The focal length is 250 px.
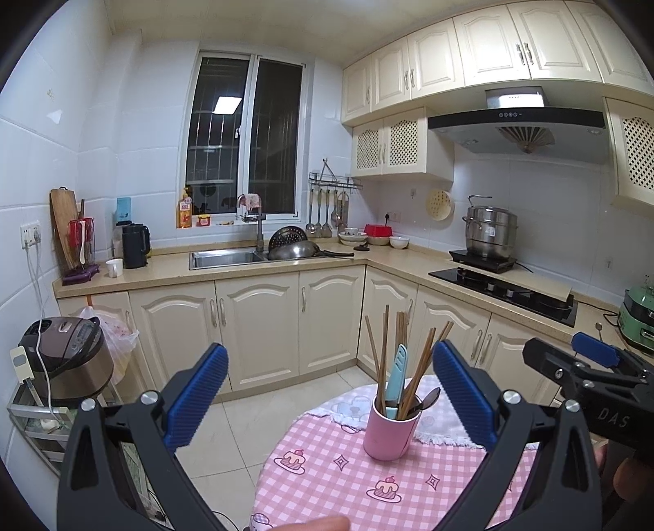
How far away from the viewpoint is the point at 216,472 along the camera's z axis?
77.9cm

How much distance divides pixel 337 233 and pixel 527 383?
5.426ft

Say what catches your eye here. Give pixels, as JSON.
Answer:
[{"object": "dark window", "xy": [245, 135]}]

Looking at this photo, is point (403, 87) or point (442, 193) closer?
point (403, 87)

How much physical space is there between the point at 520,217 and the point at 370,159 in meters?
1.112

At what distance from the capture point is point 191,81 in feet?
3.766

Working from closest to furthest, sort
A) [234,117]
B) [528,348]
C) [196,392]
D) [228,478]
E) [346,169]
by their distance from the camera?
[196,392] < [528,348] < [228,478] < [234,117] < [346,169]

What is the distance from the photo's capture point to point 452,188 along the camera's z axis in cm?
148.0

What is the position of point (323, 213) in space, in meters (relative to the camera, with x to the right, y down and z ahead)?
(-0.047, -0.463, 1.898)

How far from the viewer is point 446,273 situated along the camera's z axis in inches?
47.43

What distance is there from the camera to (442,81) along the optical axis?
93.3 centimetres

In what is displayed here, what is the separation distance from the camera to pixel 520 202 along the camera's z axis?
1092 millimetres

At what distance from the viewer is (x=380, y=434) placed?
0.322 metres

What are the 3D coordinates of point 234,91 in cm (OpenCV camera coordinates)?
(-68.4, -130.0, 135.9)

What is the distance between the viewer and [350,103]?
160.9 cm

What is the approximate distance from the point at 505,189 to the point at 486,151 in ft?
0.859

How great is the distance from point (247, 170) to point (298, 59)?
105.1 centimetres

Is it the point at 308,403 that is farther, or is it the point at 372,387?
the point at 308,403
